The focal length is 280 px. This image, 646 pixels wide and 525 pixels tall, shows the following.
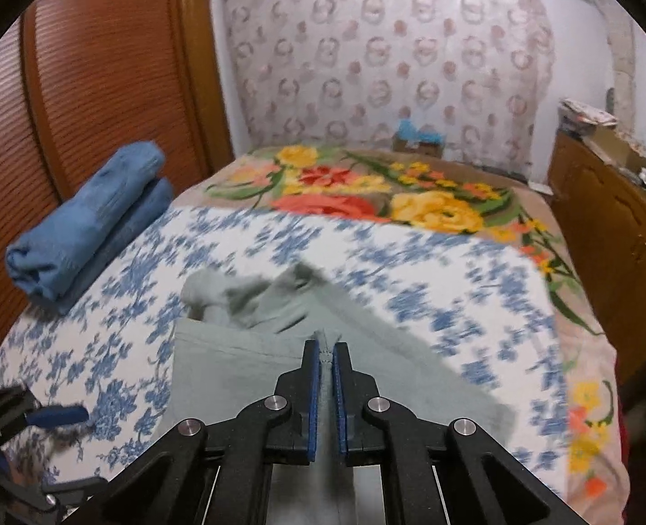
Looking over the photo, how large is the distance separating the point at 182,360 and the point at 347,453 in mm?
145

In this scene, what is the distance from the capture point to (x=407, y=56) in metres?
1.366

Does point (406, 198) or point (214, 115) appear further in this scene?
point (214, 115)

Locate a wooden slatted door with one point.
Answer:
[83, 90]

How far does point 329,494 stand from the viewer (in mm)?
105

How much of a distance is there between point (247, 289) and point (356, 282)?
94mm

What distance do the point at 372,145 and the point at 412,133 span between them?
330 millimetres

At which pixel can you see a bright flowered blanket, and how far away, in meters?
[376, 193], 0.940 meters

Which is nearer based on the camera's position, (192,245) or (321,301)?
(321,301)

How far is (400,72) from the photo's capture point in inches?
57.31

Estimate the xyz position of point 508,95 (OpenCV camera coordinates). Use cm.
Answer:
(116.5, -107.8, 123.1)

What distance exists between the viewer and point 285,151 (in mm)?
1289

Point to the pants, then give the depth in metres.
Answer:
(249, 365), 0.157 metres

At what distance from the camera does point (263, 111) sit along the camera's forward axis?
6.253 feet

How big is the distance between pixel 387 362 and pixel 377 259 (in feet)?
0.373

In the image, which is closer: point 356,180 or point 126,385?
point 126,385

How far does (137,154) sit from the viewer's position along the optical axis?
34.0 centimetres

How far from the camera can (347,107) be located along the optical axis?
67.90 inches

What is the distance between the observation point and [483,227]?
2.496ft

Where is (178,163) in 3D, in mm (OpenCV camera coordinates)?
(-643, -451, 1071)
